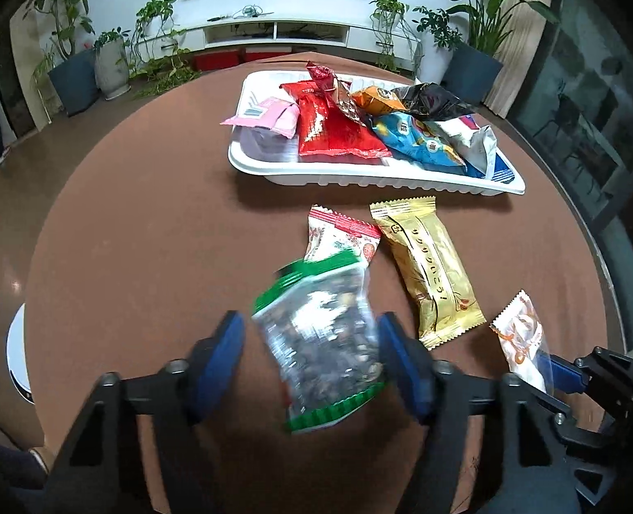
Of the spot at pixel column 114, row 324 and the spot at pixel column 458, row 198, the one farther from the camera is the spot at pixel column 458, row 198.
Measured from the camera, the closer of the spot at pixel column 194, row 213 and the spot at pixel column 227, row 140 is the spot at pixel column 194, row 213.
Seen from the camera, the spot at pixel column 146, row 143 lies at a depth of 19 cm.
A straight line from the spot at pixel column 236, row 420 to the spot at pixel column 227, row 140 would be 21 cm long.
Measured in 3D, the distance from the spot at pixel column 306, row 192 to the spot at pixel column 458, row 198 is 13 cm.
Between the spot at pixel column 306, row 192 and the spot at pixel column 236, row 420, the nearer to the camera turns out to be the spot at pixel column 236, row 420.
